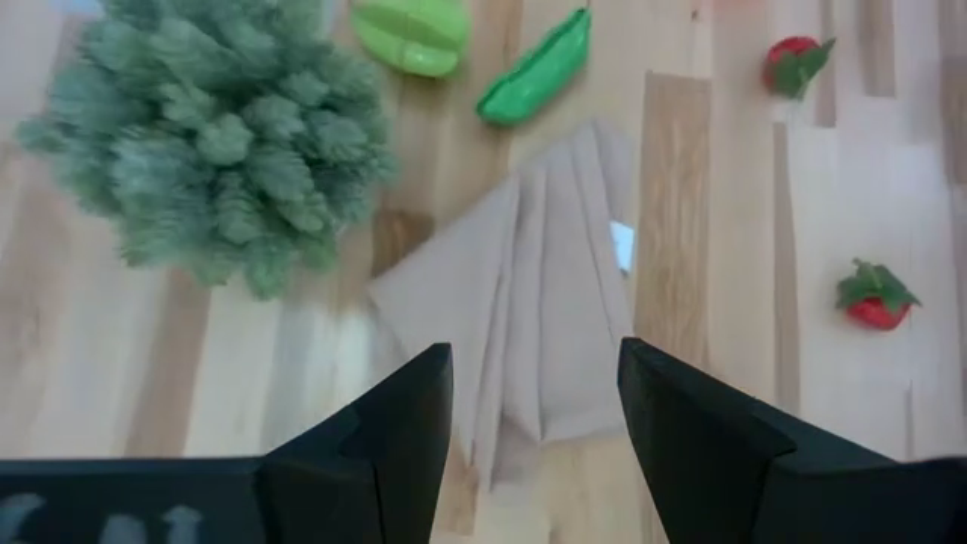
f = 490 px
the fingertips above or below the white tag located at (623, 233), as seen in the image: below
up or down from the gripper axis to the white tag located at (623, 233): down
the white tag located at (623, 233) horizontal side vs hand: right
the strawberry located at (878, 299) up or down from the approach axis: down
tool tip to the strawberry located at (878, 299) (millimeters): 284
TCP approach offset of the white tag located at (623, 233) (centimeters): 20
